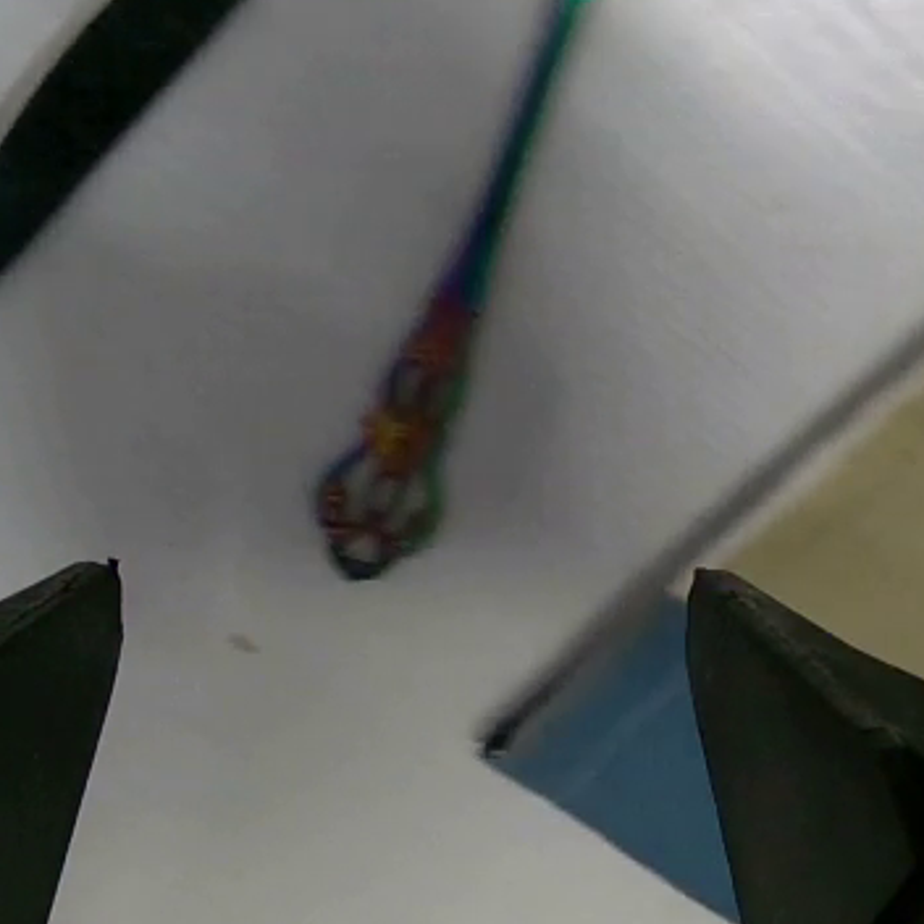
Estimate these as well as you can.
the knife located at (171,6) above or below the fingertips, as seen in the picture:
above
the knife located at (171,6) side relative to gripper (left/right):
left
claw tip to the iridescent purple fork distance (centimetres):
5.8
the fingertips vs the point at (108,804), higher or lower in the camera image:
higher
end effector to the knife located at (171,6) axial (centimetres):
7.9
